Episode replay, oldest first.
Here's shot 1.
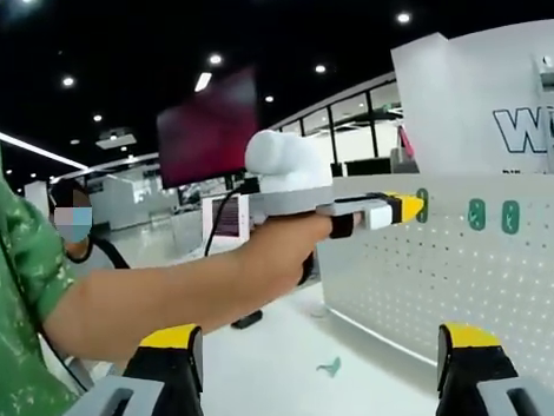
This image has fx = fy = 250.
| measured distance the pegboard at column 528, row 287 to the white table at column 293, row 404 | 0.431 m. |
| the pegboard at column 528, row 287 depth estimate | 0.185 m. |
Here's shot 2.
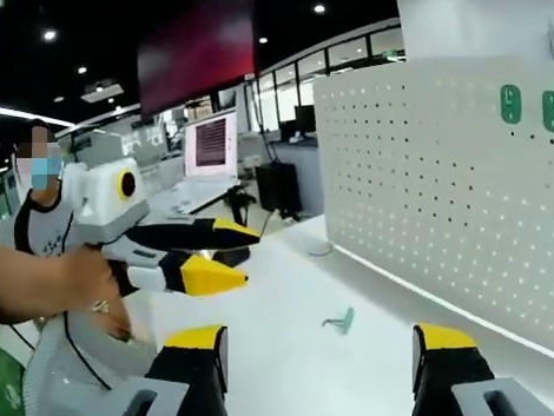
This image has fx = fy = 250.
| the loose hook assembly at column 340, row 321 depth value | 0.350 m. |
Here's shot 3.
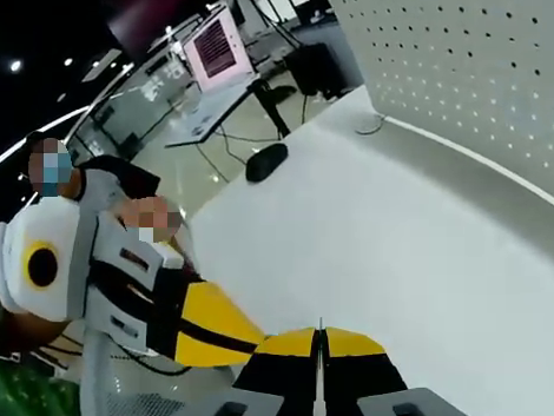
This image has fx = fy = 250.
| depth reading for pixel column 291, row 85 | 3.136 m. |
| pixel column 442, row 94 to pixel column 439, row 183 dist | 0.118 m. |
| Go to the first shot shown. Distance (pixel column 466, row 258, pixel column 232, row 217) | 0.844 m. |
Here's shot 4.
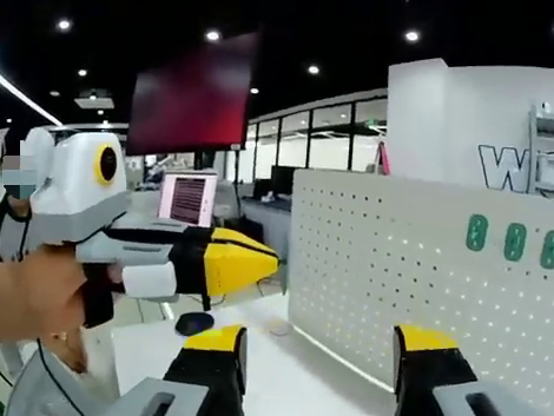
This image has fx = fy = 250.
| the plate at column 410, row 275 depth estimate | 0.307 m. |
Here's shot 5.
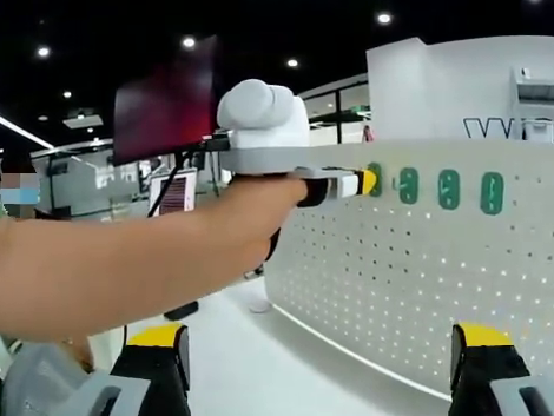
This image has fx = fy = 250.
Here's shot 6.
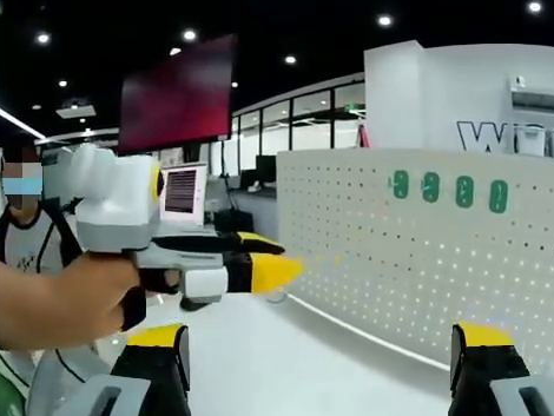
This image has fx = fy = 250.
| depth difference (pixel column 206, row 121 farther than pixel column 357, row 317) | 0.255 m. |
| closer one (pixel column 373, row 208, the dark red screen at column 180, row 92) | Pixel column 373, row 208. |
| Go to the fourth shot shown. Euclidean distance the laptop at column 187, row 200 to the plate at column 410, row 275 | 0.762 m. |
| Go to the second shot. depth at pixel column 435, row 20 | 1.620 m. |
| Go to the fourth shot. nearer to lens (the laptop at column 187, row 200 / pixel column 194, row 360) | Pixel column 194, row 360. |
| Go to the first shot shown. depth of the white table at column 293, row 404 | 0.350 m. |
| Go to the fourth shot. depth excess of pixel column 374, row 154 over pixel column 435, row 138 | 1.456 m. |
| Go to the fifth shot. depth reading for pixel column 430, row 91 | 2.074 m. |
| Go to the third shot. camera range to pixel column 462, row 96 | 0.210 m. |
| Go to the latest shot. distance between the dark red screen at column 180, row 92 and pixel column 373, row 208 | 0.711 m. |
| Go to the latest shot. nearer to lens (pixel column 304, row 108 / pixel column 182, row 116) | Pixel column 182, row 116. |
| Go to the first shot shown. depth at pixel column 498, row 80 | 1.498 m. |
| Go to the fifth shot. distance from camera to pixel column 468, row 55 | 1.661 m. |
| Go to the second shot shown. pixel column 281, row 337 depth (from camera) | 0.342 m. |
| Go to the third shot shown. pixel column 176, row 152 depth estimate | 4.147 m. |
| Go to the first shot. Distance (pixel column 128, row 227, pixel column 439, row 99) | 6.733 m. |
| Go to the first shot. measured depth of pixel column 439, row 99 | 2.053 m. |
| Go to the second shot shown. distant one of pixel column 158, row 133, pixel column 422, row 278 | Pixel column 158, row 133. |
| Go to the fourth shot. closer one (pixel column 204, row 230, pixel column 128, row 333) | Pixel column 204, row 230. |
